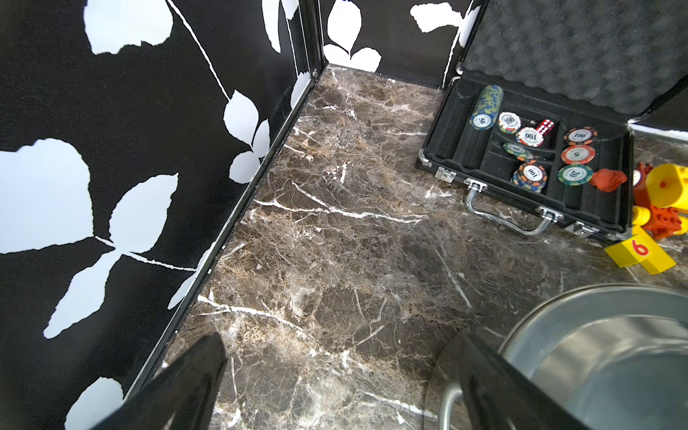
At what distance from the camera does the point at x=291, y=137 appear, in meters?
0.472 meters, roughly.

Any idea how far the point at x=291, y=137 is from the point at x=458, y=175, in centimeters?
approx 30.6 centimeters

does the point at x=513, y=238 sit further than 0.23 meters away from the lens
yes

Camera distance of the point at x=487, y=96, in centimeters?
Looks like 42.2 centimeters.

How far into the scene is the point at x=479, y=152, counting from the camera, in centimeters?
Maybe 40.9 centimeters.

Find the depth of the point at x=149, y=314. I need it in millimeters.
348 millimeters, roughly.

